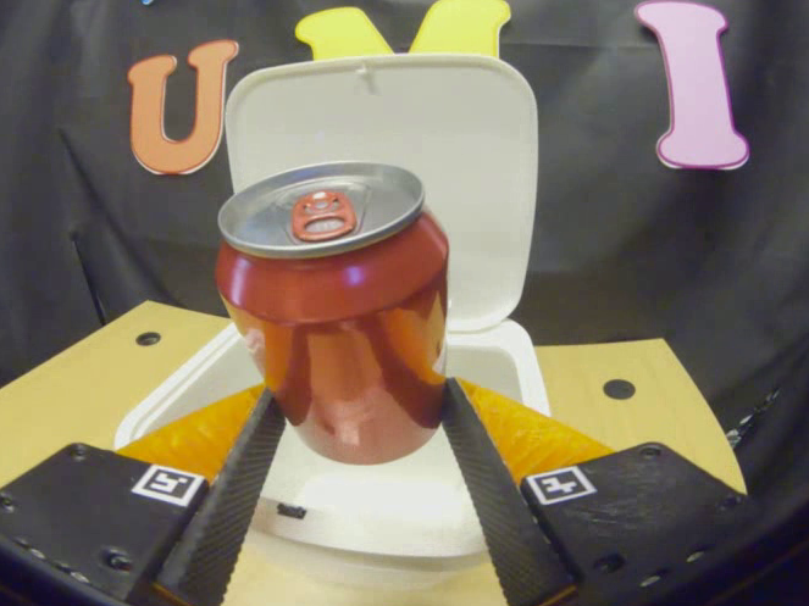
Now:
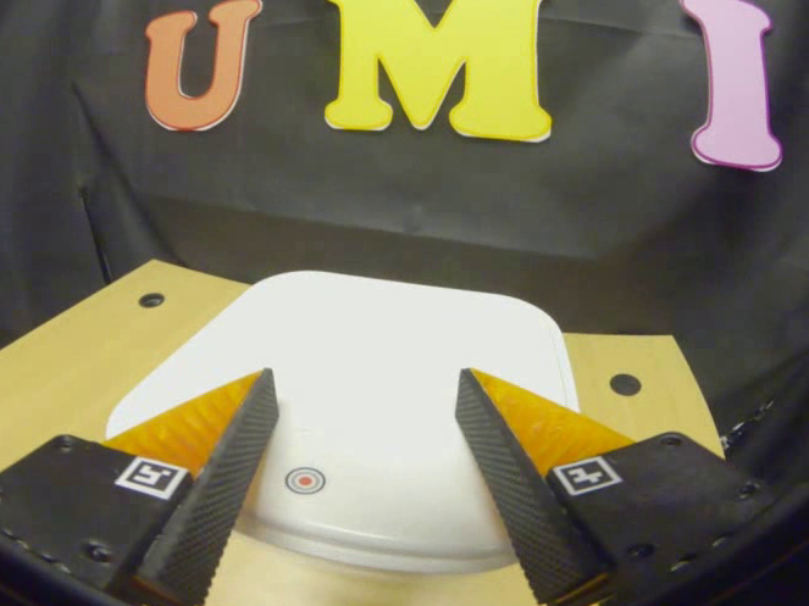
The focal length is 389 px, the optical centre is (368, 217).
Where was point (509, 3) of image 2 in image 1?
[471, 32]
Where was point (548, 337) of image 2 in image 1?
[519, 342]
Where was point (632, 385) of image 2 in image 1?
[626, 390]
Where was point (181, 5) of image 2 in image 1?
[160, 49]
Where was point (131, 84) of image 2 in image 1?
[116, 129]
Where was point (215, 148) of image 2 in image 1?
[201, 190]
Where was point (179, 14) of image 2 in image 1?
[159, 58]
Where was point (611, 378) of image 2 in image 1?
[604, 384]
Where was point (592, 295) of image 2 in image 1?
[575, 307]
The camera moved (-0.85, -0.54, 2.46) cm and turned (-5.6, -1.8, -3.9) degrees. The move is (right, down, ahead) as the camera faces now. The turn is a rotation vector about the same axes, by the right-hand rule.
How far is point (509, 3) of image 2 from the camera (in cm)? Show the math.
Same point in image 1: (471, 32)
Lens distortion: too large to triangulate
Depth ≈ 43.9 cm
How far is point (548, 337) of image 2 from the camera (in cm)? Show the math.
Same point in image 1: (519, 342)
Lens distortion: too large to triangulate
Depth ≈ 19.6 cm
